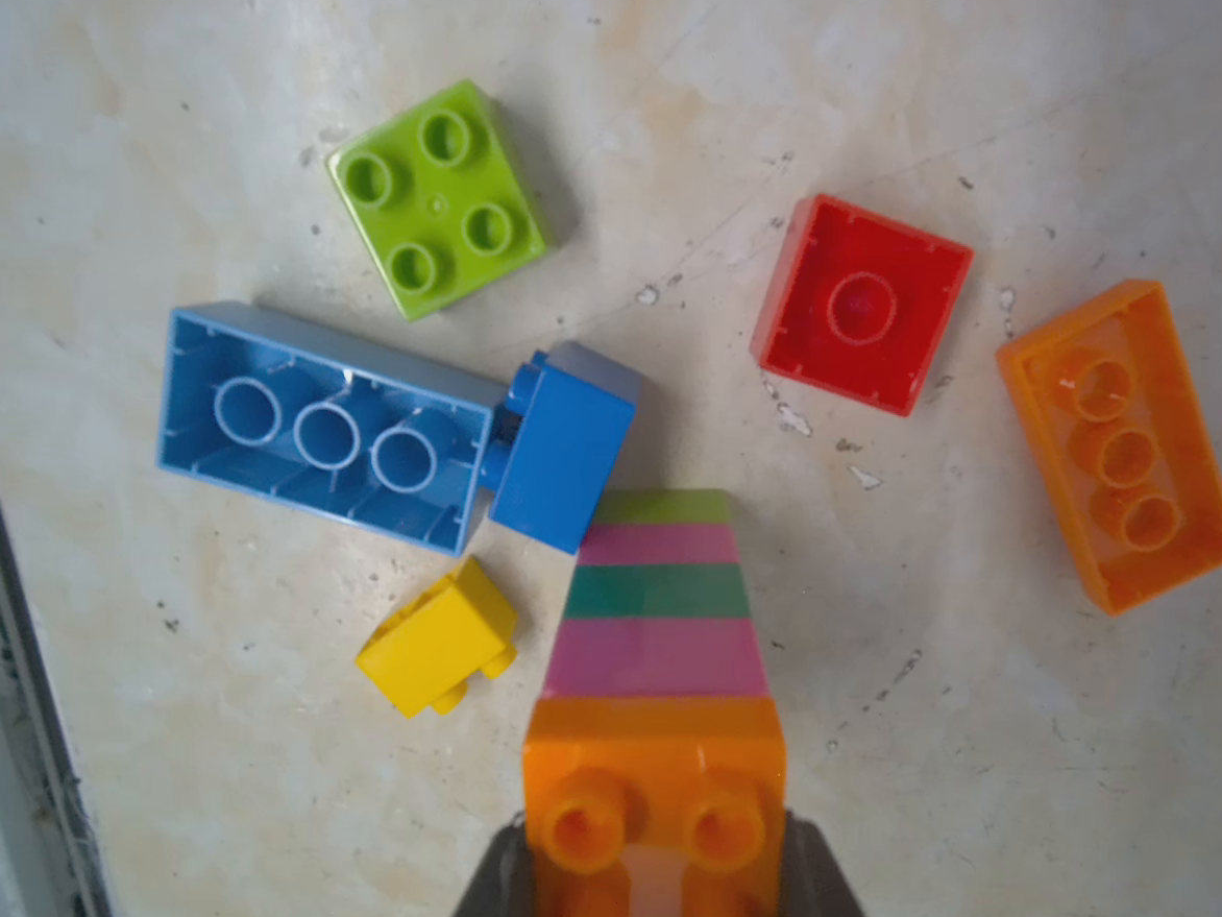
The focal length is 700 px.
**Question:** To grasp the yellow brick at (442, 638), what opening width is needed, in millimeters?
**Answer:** 22 millimeters.

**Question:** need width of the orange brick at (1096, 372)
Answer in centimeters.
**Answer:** 3.5 centimeters.

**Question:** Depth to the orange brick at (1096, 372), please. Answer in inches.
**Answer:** 6.1 inches.

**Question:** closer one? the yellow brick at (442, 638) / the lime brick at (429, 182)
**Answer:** The lime brick.

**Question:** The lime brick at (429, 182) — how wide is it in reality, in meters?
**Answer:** 0.032 meters.

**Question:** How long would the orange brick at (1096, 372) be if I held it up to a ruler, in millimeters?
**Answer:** 65 millimeters.

